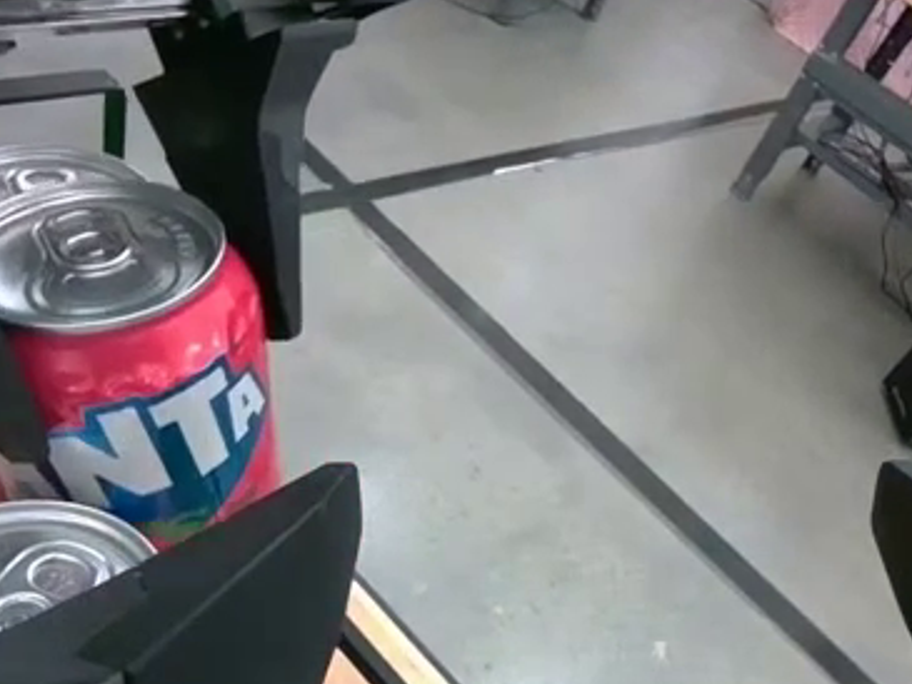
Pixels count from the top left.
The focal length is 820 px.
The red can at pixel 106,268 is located 5.0 inches from the end effector's fingertips.
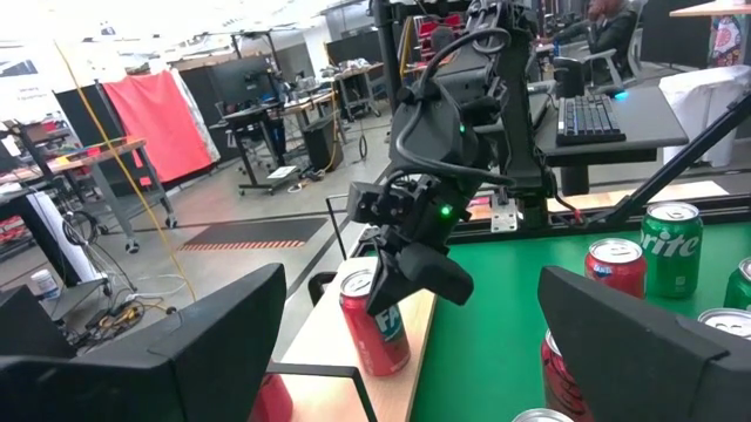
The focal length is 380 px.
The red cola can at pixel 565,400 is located 12.9 inches from the end effector's fingertips.
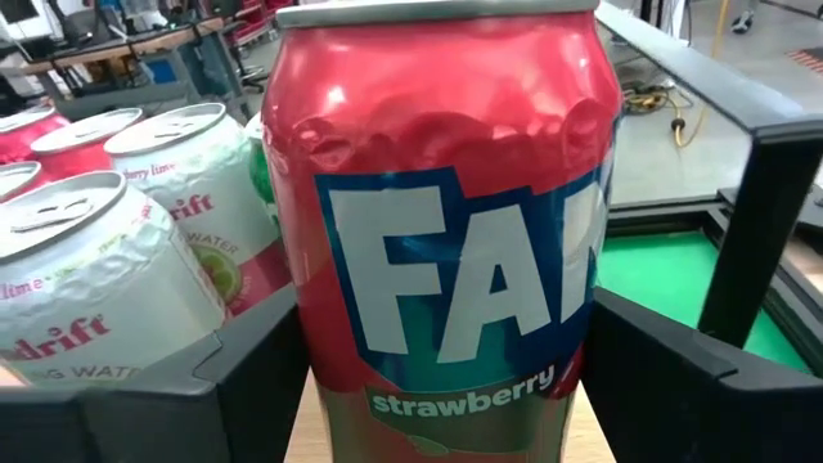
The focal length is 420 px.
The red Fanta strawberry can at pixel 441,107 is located 2.6 inches from the end effector's fingertips.
